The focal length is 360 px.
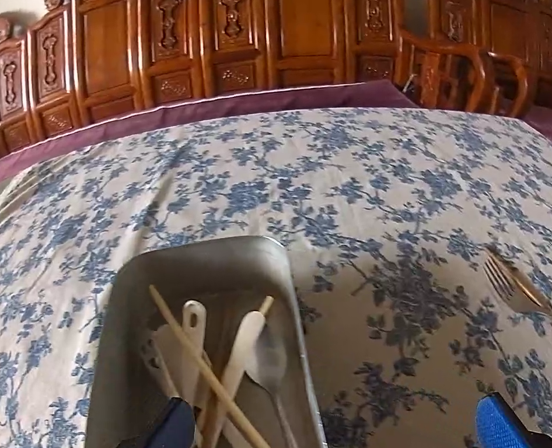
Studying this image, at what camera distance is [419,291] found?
26.5 centimetres

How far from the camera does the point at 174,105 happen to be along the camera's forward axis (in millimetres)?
1125

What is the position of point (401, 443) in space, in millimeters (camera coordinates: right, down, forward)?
(70, 126, 169)

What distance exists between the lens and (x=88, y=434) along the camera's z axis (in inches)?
5.52

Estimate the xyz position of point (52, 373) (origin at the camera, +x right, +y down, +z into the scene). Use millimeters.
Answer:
(-186, 105, 231)

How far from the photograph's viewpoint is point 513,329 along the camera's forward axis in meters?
0.224

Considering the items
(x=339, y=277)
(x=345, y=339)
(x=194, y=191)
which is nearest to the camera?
(x=345, y=339)

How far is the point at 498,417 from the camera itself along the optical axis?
0.257 feet

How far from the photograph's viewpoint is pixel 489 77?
65.5cm

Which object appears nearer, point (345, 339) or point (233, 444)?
point (233, 444)

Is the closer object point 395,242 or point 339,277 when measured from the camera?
point 339,277

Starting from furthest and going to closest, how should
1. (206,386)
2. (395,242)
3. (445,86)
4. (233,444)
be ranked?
(445,86), (395,242), (206,386), (233,444)

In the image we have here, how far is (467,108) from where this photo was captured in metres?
0.750

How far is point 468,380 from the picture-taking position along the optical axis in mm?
196

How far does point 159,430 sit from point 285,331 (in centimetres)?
16.3

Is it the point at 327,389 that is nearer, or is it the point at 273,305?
the point at 327,389

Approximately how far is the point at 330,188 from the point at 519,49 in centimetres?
134.2

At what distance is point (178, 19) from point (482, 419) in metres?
1.336

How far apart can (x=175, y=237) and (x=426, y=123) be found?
45.7 centimetres

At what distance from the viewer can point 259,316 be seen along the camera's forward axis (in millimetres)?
227

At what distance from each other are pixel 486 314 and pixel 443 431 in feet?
0.362

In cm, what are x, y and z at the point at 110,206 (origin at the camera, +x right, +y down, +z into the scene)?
(-20.9, -3.1, 42.1)

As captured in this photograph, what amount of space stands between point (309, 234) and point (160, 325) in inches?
6.17
